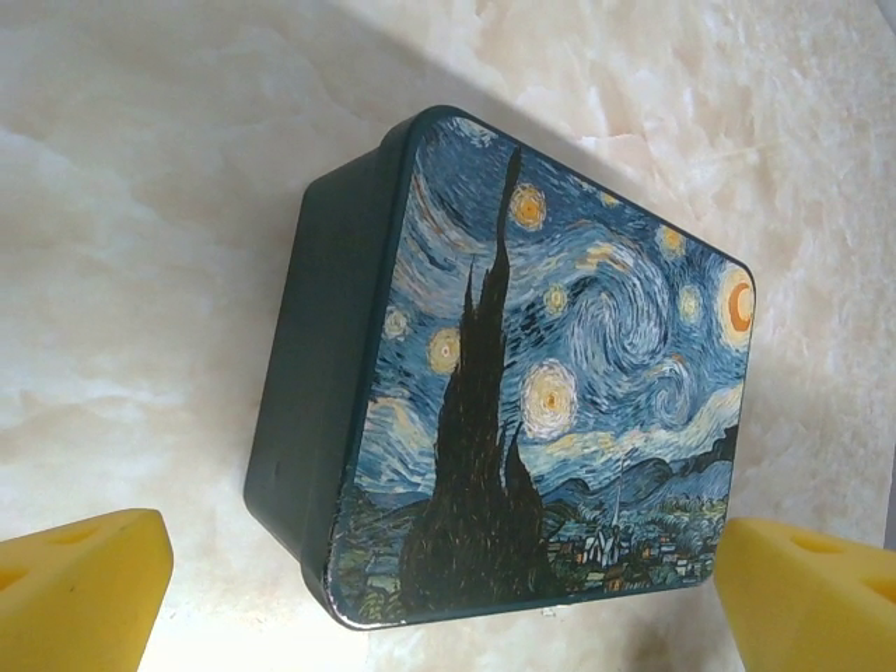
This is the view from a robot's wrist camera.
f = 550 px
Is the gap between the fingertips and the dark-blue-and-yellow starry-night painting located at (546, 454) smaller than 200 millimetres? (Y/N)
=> Y
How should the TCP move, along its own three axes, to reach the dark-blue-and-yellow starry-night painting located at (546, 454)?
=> right: 30 millimetres; down: 28 millimetres; forward: 60 millimetres
